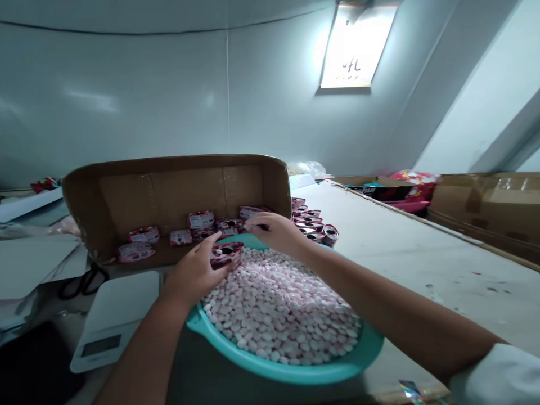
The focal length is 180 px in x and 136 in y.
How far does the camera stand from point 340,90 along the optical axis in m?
1.173

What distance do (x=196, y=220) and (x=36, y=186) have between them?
3.331 ft

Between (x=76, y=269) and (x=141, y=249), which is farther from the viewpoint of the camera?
(x=141, y=249)

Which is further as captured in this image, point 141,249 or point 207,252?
point 141,249

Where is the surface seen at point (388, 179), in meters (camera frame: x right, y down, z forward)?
(0.891, -0.240, 1.685)

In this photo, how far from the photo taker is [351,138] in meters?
1.409

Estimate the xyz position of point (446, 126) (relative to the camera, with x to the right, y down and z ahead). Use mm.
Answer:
(1163, -697, 1562)

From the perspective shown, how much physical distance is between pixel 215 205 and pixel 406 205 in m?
1.387

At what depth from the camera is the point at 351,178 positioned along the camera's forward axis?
1643mm

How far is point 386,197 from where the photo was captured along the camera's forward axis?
4.652 ft

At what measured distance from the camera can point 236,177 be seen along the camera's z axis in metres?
0.596

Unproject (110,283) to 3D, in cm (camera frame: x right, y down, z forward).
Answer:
(-34.4, 23.9, 31.5)

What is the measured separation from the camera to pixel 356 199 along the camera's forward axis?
968mm

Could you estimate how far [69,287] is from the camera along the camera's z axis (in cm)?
31.7

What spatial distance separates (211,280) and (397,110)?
5.644 feet

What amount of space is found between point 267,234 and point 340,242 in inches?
14.80

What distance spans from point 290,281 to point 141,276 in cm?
32.3

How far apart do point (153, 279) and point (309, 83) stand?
141.2cm

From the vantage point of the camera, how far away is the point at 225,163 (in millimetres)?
575

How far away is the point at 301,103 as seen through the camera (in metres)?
1.133
